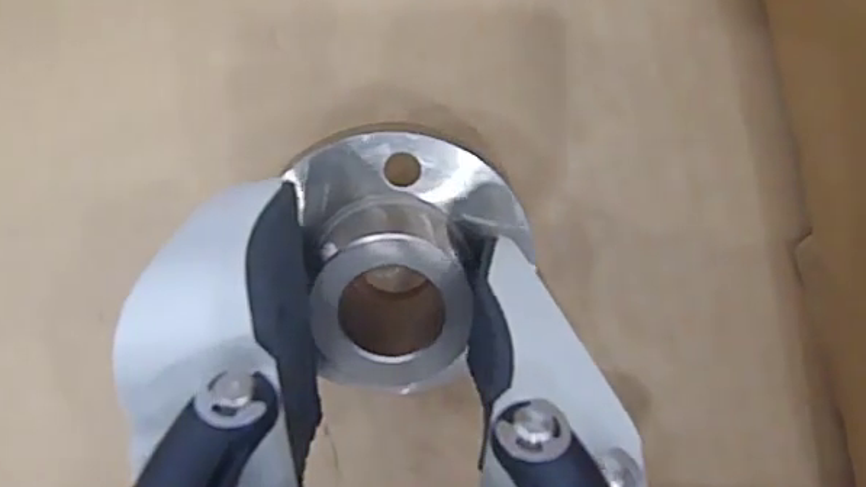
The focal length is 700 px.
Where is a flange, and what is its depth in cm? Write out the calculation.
Location: (398, 209)
Edge pixels: (396, 129), (439, 383)
Span in the image = sqrt((439 - 396)**2 + (383 - 129)**2) = 258 px
Real span ~ 5.0 cm
Depth = focal length * real span / span in the image = 700 * 5.0 / 258 = 13.6 cm
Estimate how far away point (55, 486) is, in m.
0.183
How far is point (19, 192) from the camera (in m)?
0.165
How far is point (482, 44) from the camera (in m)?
0.136
